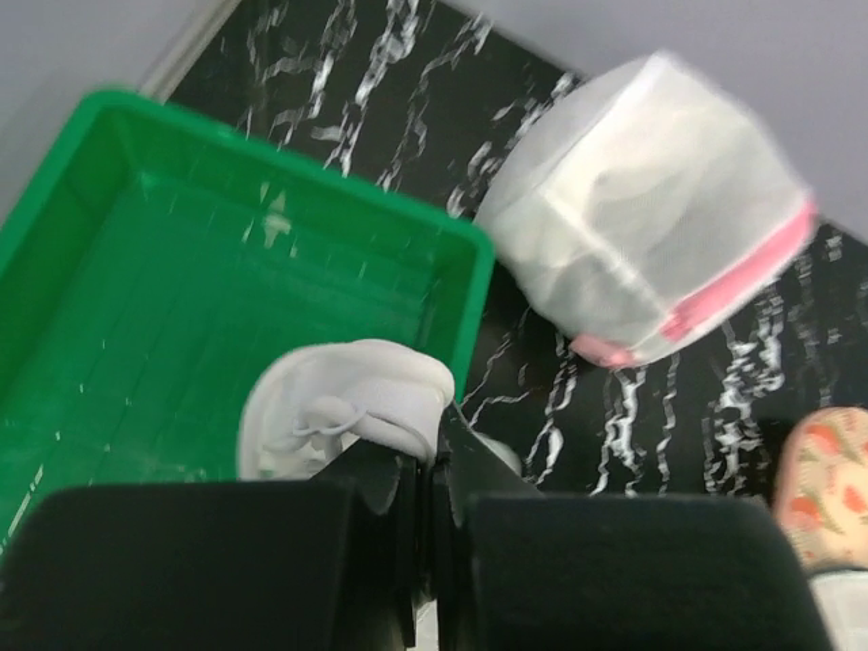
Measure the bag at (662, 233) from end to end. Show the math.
True size: about 16.5 cm
Endpoints: (552, 107), (731, 312)
Size in pixels = sqrt((731 - 552)^2 + (312 - 107)^2) = 272 px
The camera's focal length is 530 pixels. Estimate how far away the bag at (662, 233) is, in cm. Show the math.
Depth = focal length * true size / size in pixels = 530 * 16.5 / 272 = 32.2 cm
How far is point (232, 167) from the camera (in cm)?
31.9
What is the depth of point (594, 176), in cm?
30.2
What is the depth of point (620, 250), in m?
0.323
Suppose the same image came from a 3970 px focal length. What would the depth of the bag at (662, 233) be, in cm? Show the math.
Depth = focal length * true size / size in pixels = 3970 * 16.5 / 272 = 240.8 cm
